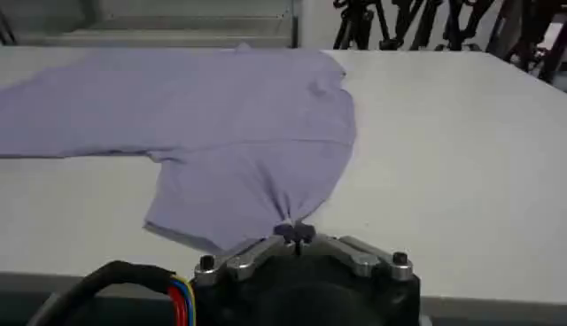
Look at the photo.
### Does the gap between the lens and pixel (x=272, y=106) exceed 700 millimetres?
no

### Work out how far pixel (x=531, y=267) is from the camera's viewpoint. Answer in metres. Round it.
0.21 metres

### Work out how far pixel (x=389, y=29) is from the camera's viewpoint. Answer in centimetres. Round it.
123 centimetres

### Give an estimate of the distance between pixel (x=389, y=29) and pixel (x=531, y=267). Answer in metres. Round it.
1.25 metres

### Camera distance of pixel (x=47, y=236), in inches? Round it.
9 inches

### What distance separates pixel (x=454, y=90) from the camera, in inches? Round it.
18 inches

